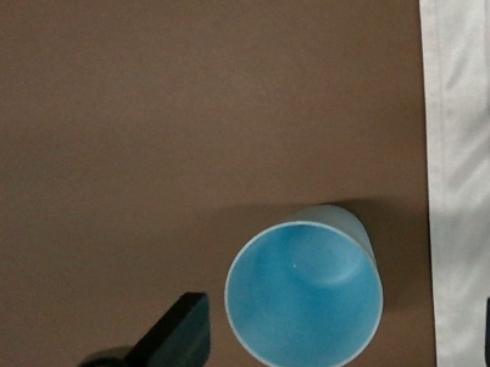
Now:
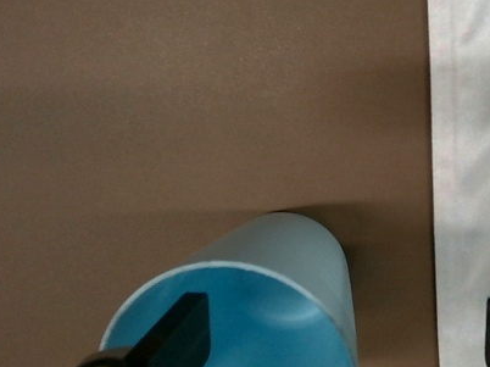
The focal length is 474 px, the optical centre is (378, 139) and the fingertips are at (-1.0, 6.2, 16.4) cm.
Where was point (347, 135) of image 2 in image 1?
[369, 151]
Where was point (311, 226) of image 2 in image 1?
[343, 214]
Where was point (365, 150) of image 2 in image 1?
[381, 161]
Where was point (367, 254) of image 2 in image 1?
[383, 232]
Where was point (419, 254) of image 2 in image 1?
[419, 233]
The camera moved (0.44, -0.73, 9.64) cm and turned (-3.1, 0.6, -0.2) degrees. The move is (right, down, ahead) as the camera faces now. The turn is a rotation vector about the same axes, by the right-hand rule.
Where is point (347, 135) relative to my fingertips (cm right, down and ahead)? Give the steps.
Same point in image 1: (369, 151)
Lens distortion: small
With the camera's turn undone = (369, 151) rotated by (3.1, -0.6, 0.2) degrees = (364, 125)
Parallax in x = 364 - 347 = 17 px
Pixels from centre = 364 - 378 = -14 px
Depth = (focal length * move right - pixels from centre * move ahead) / parallax = (474 * 0.44 - (-14) * 9.64) / 17 = (208.56 - (-134.96)) / 17 = 343.52 / 17 = 20.2 cm
Right of the camera = (x - centre x) * depth / focal length = (347 - 378) * 20.2 / 474 = -1.3 cm
Down from the camera = (y - centre y) * depth / focal length = (135 - 139) * 20.2 / 474 = -0.2 cm
From the fingertips = (right, down, depth) - fingertips = (-1.3, -0.2, 20.2) - (-1.0, 6.2, 16.4) = (-0.3, -6.4, 3.8) cm
Between the fingers? no
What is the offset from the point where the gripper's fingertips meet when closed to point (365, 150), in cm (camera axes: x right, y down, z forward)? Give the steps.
Same point in image 1: (381, 161)
Lens distortion: small
With the camera's turn undone = (381, 161) rotated by (3.1, -0.6, 0.2) degrees = (376, 135)
Parallax in y = 135 - 150 = -15 px
Pixels from centre = 135 - 139 = -4 px
Depth = (focal length * move down - pixels from centre * move ahead) / parallax = (474 * (-0.73) - (-4) * 9.64) / (-15) = (-346.02 - (-38.56)) / (-15) = -307.46 / (-15) = 20.5 cm
Right of the camera = (x - centre x) * depth / focal length = (365 - 378) * 20.5 / 474 = -0.6 cm
Down from the camera = (y - centre y) * depth / focal length = (150 - 139) * 20.5 / 474 = 0.5 cm
From the fingertips = (right, down, depth) - fingertips = (-0.6, 0.5, 20.5) - (-1.0, 6.2, 16.4) = (0.4, -5.7, 4.1) cm
Between the fingers? no
